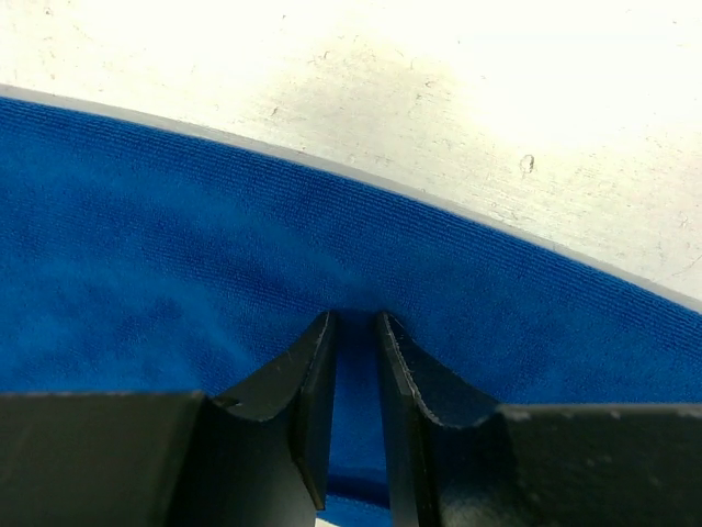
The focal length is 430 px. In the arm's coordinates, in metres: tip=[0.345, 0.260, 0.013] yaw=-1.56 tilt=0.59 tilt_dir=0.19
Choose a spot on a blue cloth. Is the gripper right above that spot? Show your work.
Blue cloth: pixel (169, 258)
Where the gripper would land: (357, 317)
Gap right in the image ≈ -0.069 m
Gap up in the image ≈ 0.020 m
Image right, in the arm's axes = (cos(yaw), sin(yaw)) = (cos(-1.56), sin(-1.56)) = (0.011, -1.000)
Image up, in the arm's axes = (-sin(yaw), cos(yaw)) = (1.000, 0.011)
Move = gap right · image right + gap up · image up = -0.069 · (0.011, -1.000) + 0.020 · (1.000, 0.011) = (0.019, 0.069) m
Target = tip + move = (0.345, 0.260) + (0.019, 0.069) = (0.364, 0.329) m
Distance to move = √(0.019² + 0.069²) = 0.072 m
Lined up (within 0.02 m)? 0.072 ≥ 0.02, so no
